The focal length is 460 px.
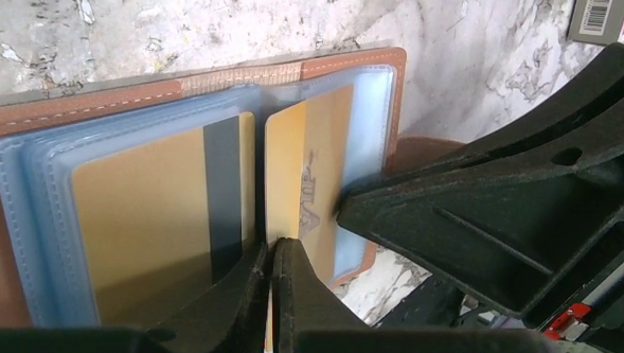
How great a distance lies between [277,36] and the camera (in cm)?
14.0

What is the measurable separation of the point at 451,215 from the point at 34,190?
0.135 m

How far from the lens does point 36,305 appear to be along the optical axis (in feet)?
0.321

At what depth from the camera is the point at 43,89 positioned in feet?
0.314

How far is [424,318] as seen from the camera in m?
0.322

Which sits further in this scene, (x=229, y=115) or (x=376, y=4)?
(x=376, y=4)

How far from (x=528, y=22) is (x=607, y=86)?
13.8cm

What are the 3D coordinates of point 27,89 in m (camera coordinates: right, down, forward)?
(-0.059, -0.018, 0.093)

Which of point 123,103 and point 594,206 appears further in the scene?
point 594,206

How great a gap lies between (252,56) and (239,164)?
0.108 feet

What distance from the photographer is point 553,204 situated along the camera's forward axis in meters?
0.166

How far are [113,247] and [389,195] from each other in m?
0.100

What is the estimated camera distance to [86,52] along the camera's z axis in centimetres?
10.0

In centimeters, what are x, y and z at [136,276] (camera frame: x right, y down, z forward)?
(-4.4, 2.5, 11.2)

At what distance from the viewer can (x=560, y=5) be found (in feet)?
1.056

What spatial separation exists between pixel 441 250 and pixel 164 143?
0.389ft

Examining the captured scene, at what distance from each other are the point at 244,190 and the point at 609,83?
0.440ft

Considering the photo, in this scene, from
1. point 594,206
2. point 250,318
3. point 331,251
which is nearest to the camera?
point 250,318

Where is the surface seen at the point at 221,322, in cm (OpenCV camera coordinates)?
(-1.6, 2.5, 7.8)

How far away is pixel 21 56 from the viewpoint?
9.1 centimetres

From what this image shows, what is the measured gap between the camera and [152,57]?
112 millimetres

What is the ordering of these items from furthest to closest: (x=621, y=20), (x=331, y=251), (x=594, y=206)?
(x=621, y=20) → (x=331, y=251) → (x=594, y=206)

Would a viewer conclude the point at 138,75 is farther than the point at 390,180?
No
